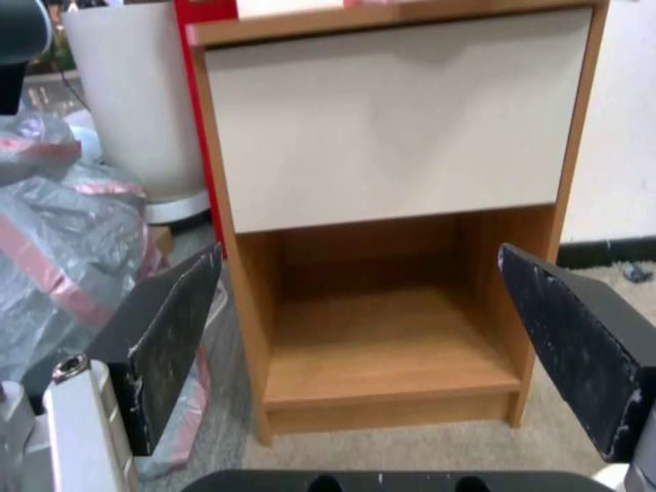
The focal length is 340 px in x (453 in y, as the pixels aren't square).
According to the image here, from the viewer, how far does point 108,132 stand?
86.8cm

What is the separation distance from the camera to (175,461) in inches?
18.51

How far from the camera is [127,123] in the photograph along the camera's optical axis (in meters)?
0.850

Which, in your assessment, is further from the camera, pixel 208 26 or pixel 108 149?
pixel 108 149

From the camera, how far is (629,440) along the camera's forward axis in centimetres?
7.2

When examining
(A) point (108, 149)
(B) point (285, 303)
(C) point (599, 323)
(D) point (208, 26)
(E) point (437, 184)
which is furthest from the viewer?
(A) point (108, 149)

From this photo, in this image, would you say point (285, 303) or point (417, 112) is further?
point (285, 303)

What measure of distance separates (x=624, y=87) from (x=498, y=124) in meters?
0.499

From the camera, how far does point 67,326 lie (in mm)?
453

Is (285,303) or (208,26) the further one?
(285,303)

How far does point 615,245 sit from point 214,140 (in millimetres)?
858

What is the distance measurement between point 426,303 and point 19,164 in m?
0.817

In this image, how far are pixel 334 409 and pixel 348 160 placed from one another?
286mm

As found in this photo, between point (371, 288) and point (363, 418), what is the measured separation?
201 millimetres

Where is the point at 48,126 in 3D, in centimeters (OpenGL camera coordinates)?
(-60.9, 19.3, -72.8)

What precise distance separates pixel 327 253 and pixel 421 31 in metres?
0.464

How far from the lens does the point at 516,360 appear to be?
470 mm

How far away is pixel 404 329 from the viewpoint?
556 mm

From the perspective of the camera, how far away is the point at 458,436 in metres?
0.488

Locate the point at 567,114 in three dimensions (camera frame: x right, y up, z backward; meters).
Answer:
(0.236, 0.096, -0.326)

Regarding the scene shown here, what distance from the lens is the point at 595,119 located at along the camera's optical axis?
0.640 meters

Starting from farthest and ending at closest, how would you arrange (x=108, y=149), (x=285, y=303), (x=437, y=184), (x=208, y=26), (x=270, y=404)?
1. (x=108, y=149)
2. (x=285, y=303)
3. (x=270, y=404)
4. (x=437, y=184)
5. (x=208, y=26)

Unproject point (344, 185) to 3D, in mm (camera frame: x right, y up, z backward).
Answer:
(18, 46, -350)
